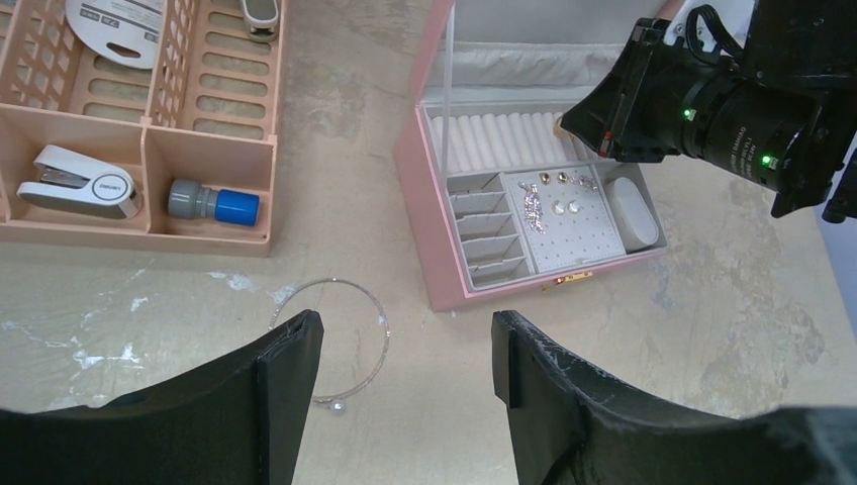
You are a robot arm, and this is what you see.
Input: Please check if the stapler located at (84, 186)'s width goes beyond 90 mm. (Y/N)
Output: N
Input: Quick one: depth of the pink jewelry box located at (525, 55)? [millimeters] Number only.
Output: 380
